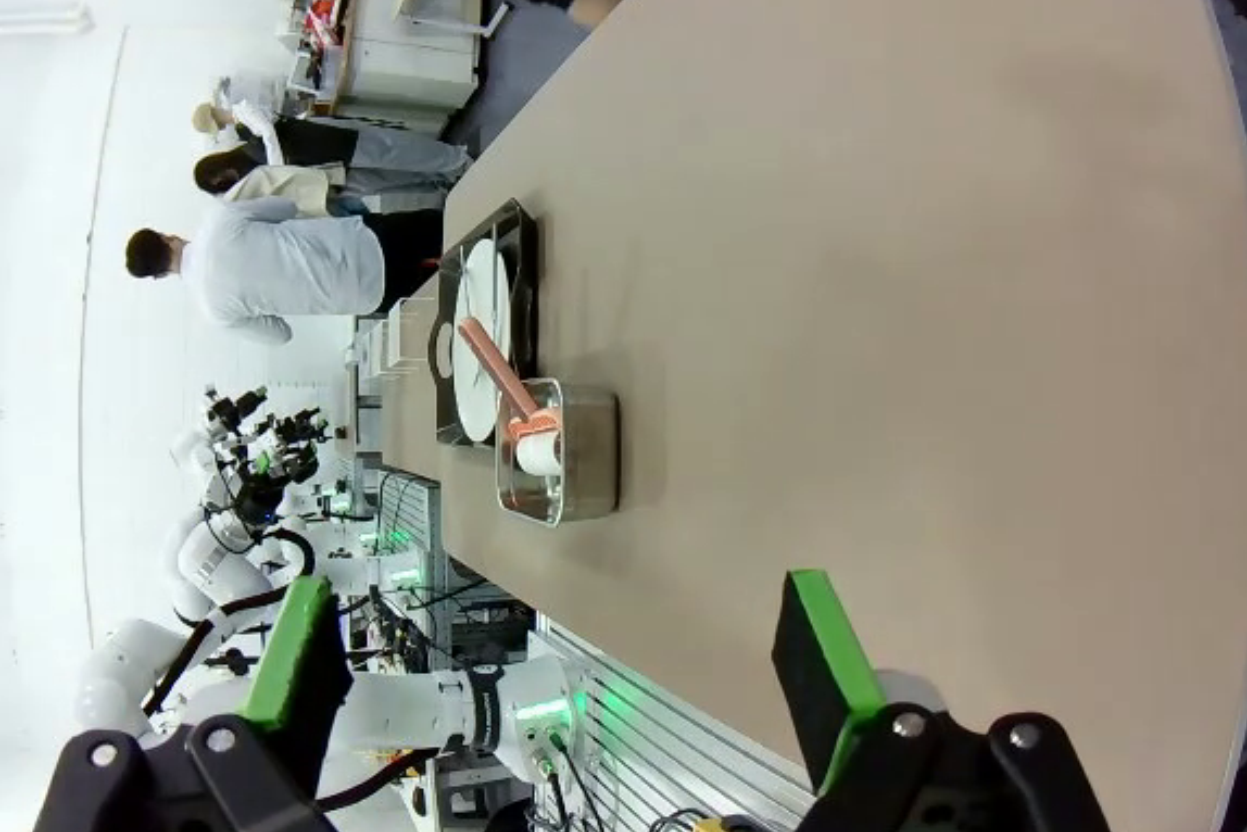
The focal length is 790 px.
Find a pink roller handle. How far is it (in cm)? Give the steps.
Location: (470, 326)
Edge pixels: (464, 320), (532, 416)
Size in pixels = sqrt((532 - 464)^2 + (416 - 320)^2) = 118 px
Physical size ≈ 10.7 cm
Distance = focal length * physical size / size in pixels = 790 * 10.7 / 118 = 71.6 cm
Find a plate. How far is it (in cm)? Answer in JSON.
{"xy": [483, 285], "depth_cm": 98.6}
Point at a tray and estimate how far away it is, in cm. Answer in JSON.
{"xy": [509, 224], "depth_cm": 88.3}
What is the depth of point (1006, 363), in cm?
31.2
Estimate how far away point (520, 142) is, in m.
0.924
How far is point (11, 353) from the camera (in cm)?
388.9
